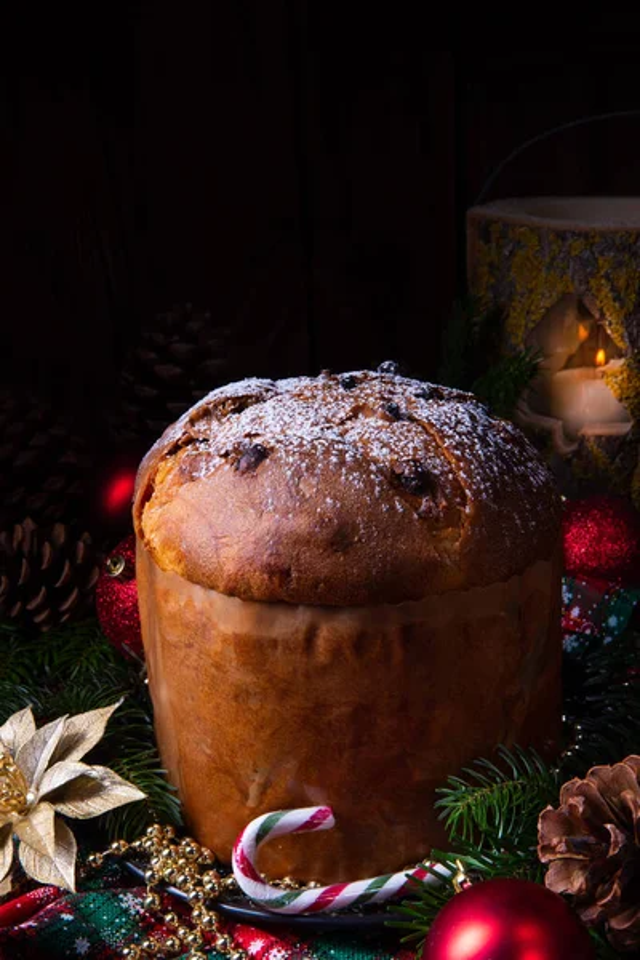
**From this vantage point, how far off is the red christmas bauble at pixel <120, 599>? (Unit: metres)**
Looks like 0.786m.

**The pine cone at pixel <170, 372> — depth? (Unit: metres)**
The camera is 0.874m from the pine cone at pixel <170, 372>.

**Out of the candy cane at pixel <308, 895> and the evergreen sprig at pixel <485, 357>, which one is the farther away?**
The evergreen sprig is further.

**Using depth, how far is the candy cane at pixel <308, 895> from the shiny red ornament at pixel <508, 925>? (Unit: metres)**
approx 0.105m

**Estimate depth: the shiny red ornament at pixel <508, 925>. (Unit: metres)**
Looks like 0.575m.

